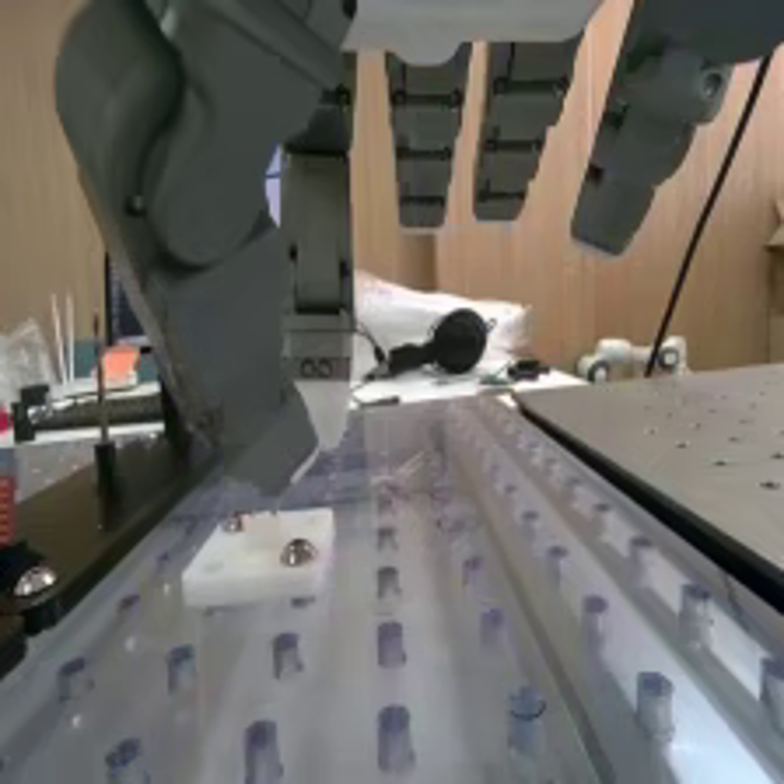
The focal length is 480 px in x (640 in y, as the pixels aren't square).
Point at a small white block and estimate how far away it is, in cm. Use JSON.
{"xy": [229, 568], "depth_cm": 13.4}
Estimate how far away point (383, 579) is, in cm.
13.6
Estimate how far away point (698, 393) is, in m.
0.316
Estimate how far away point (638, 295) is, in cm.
273.4
